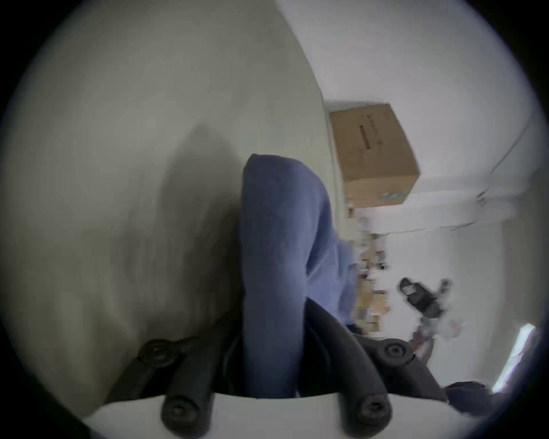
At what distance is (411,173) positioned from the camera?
26.31 inches

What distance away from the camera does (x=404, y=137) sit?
0.71 m

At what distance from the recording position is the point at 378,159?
790mm

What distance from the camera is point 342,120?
3.209ft

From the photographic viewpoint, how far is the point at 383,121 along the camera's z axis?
2.639 feet

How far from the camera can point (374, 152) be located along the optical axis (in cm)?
81.2

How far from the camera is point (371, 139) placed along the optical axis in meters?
0.84

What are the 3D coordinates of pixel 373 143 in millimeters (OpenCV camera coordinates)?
(616, -482, 827)

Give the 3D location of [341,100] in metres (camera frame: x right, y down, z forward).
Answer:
(0.464, -0.831, 0.864)

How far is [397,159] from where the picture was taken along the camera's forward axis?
0.73 m

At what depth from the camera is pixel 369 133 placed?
2.784ft
